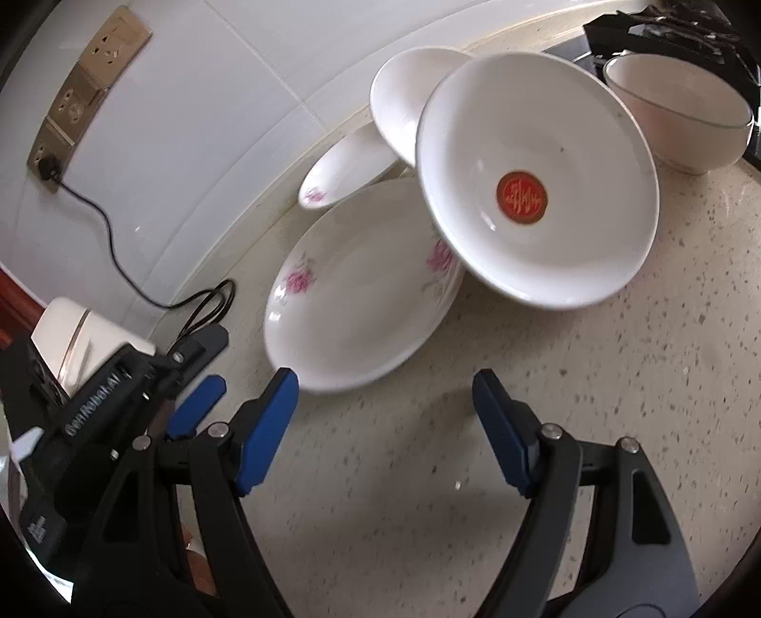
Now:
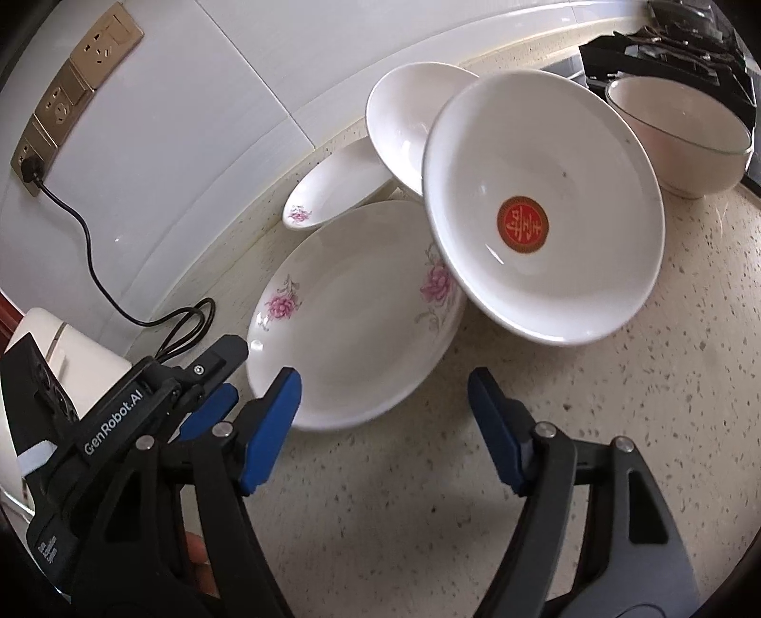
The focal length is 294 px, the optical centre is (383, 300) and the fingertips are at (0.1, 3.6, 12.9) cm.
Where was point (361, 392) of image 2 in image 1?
[370, 355]
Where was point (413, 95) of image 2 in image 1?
[417, 79]
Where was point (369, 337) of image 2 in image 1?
[379, 306]
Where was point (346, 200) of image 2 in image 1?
[358, 180]
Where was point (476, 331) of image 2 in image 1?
[478, 299]
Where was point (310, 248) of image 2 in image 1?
[324, 227]
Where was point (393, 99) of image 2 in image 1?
[398, 83]
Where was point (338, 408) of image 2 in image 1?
[349, 370]
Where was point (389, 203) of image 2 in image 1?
[398, 181]
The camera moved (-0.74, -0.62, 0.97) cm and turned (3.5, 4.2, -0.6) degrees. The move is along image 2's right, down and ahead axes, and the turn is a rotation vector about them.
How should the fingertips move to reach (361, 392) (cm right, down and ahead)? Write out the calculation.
Same point in image 1: (370, 355)
Lens distortion: too large to triangulate
Depth ≈ 14.1 cm
Right of the camera ≈ -1.1 cm
Down from the camera ≈ 4.6 cm
Offset = (right, down, depth) - fingertips = (-1.1, 4.6, 14.1) - (0.1, 3.6, 12.9) = (-1.2, 1.0, 1.2) cm
Between the fingers? maybe
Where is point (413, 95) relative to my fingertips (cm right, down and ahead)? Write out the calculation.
Same point in image 1: (417, 79)
Lens distortion: too large to triangulate
Depth ≈ 15.3 cm
Right of the camera ≈ 1.9 cm
Down from the camera ≈ -13.0 cm
Offset = (right, down, depth) - fingertips = (1.9, -13.0, 15.3) - (0.1, 3.6, 12.9) = (1.8, -16.6, 2.4) cm
Between the fingers? no
